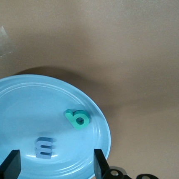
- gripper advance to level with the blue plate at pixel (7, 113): 6.0 centimeters
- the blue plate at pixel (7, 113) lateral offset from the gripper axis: Left 7.1 centimeters
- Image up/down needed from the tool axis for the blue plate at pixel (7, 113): Up
